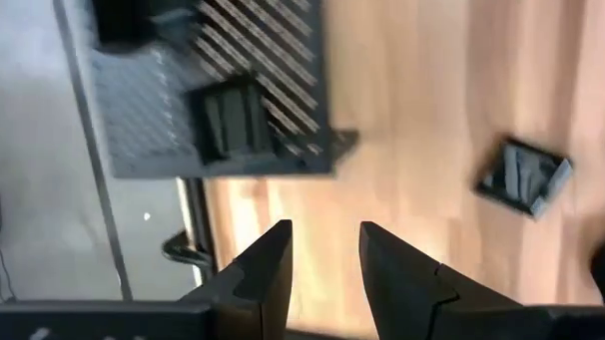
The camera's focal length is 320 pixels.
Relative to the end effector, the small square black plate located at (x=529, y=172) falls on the right.
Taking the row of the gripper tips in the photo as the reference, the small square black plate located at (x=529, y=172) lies above it.
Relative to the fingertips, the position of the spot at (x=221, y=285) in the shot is lower.
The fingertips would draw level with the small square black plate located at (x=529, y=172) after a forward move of 7 in.
